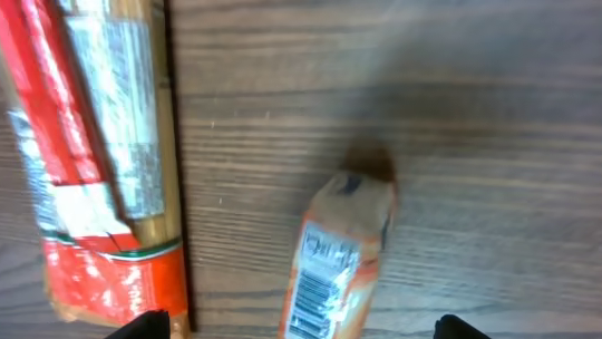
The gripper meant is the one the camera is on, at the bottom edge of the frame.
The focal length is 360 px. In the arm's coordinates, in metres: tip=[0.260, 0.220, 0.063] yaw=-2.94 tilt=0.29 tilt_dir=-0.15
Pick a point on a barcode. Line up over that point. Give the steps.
Barcode: at (309, 301)
Going straight down, the gripper lands at: (320, 292)
Error right in the picture ~ -0.003 m
Error up in the picture ~ -0.005 m
Picture right, in the arm's axes = (cos(yaw), sin(yaw)) = (cos(-2.94), sin(-2.94)) = (-0.980, -0.200)
Picture up, in the arm's axes = (-sin(yaw), cos(yaw)) = (0.200, -0.980)
Move = error right * picture right + error up * picture up = -0.003 * (-0.980, -0.200) + (-0.005) * (0.200, -0.980) = (0.002, 0.005) m
New position = tip + move = (0.260, 0.220) + (0.002, 0.005) = (0.262, 0.225) m
Length of the move = sqrt(0.002**2 + 0.005**2) = 0.005 m
Lined up before the move (within 0.02 m)? 0.005 < 0.02, so yes
